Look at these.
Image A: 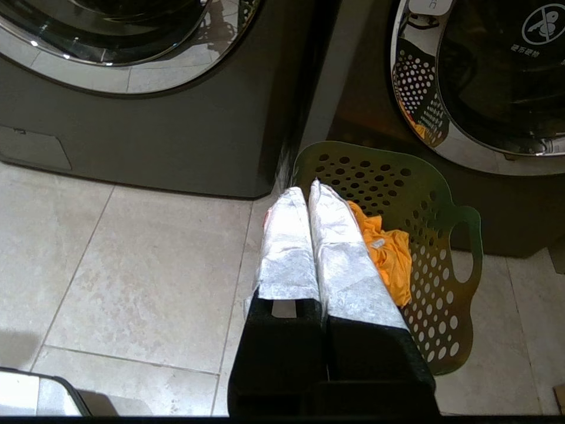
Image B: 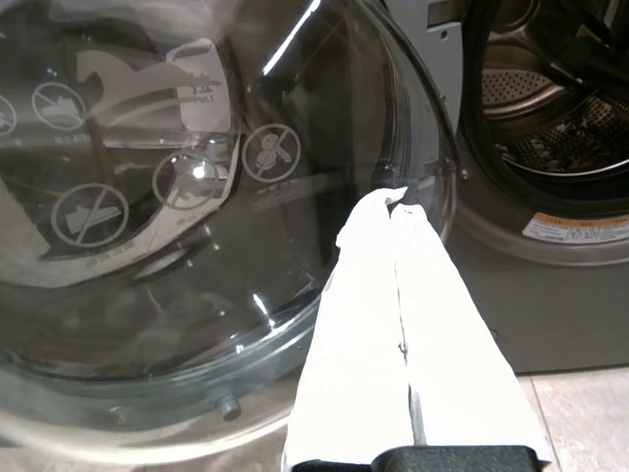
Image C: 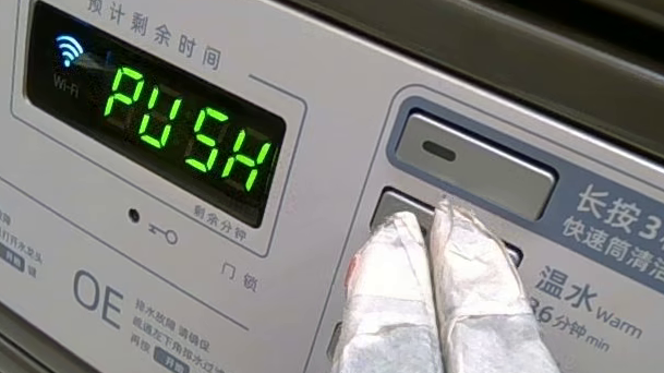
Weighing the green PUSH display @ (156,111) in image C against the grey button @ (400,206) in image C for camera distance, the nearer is the grey button.
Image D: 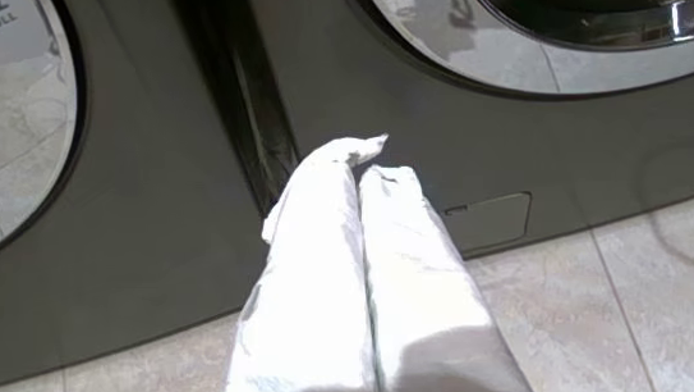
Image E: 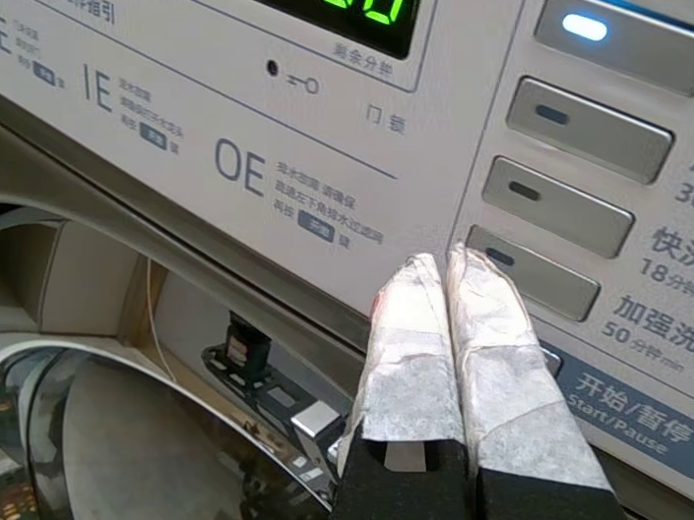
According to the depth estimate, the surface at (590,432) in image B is 30 inches from the camera.
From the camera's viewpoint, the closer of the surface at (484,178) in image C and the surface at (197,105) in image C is the surface at (484,178) in image C.
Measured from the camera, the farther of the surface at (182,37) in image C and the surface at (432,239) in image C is the surface at (182,37) in image C.
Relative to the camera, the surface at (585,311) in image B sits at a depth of 29 inches.
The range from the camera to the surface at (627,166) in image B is 27 inches.
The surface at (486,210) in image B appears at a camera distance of 25 inches.
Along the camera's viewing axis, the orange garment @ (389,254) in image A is 28 inches out.
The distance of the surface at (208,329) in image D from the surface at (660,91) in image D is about 23 inches.
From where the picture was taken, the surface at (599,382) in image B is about 33 inches away.
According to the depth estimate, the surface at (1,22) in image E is 8 inches from the camera.
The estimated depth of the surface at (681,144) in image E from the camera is 4 inches.
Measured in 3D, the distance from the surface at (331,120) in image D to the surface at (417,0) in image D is 6 inches.
